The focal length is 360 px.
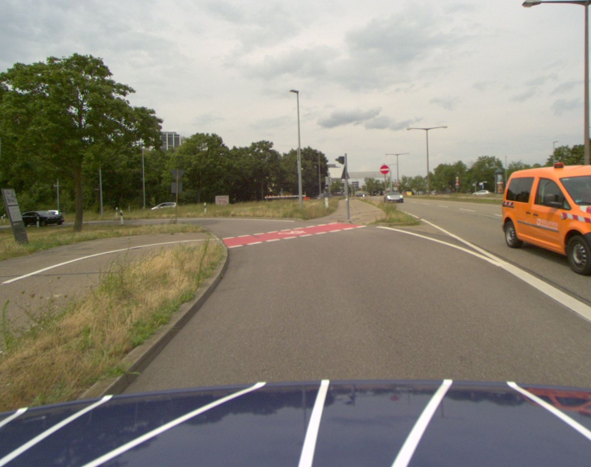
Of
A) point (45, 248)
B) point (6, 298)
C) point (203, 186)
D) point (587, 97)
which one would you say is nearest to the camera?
point (6, 298)

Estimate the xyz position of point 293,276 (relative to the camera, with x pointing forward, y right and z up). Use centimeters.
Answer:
(757, 0, -86)

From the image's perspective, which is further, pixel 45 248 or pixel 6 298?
pixel 45 248

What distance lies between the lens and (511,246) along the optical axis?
7.91 meters

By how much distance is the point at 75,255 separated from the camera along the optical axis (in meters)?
11.6

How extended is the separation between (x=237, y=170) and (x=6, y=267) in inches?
2059

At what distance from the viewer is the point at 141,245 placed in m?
14.1

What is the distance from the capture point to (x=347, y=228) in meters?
16.8

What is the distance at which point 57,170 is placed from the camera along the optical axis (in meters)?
24.4

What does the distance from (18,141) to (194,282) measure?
56.1 feet

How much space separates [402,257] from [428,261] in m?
0.83

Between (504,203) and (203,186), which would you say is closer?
(504,203)

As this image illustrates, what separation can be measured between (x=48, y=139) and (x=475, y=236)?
20528 mm

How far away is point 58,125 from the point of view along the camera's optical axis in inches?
763

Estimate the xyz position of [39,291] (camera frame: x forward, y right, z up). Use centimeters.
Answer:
(711, -457, -101)

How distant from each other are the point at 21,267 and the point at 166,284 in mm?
5311

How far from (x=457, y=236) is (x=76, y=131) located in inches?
802

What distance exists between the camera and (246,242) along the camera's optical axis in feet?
47.1

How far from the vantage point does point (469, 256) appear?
8.36m

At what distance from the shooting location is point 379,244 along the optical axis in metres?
11.2

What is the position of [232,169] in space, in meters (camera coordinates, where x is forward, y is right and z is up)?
(60.73, -10.19, 10.84)

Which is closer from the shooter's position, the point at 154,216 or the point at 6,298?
the point at 6,298

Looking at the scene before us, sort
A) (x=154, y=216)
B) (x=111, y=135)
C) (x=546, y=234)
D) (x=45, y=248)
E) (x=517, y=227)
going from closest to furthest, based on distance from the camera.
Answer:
1. (x=546, y=234)
2. (x=517, y=227)
3. (x=45, y=248)
4. (x=111, y=135)
5. (x=154, y=216)
